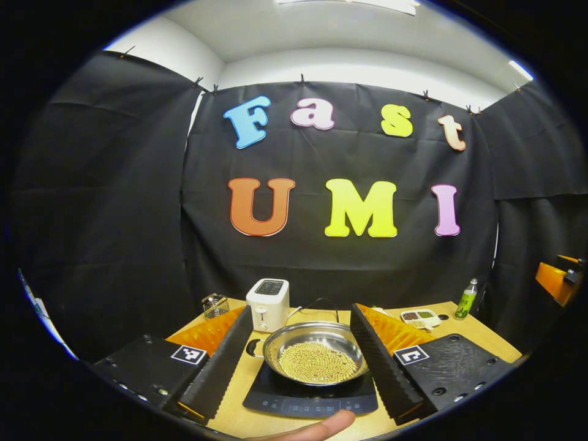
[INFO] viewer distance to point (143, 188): 64.4 cm.
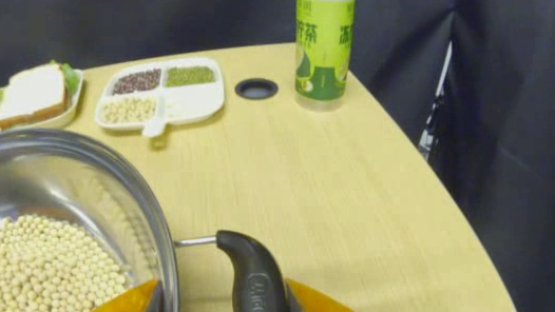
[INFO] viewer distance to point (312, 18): 31.4 cm.
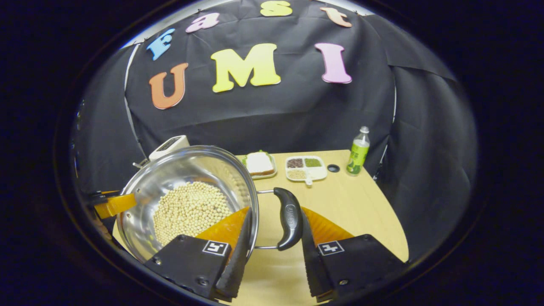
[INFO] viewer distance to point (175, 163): 22.2 cm.
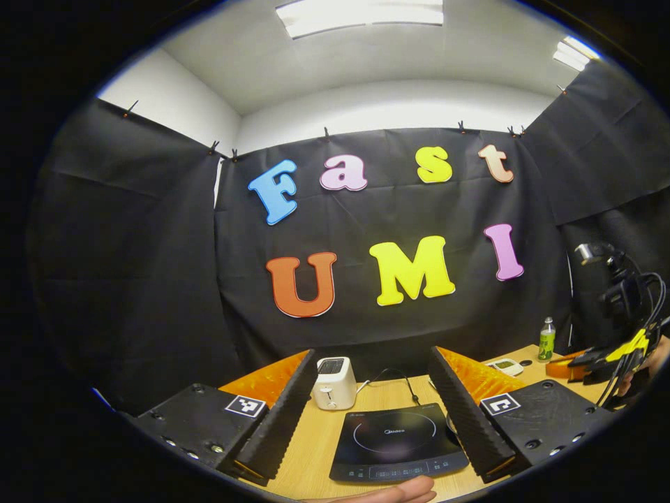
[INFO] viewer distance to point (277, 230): 94.7 cm.
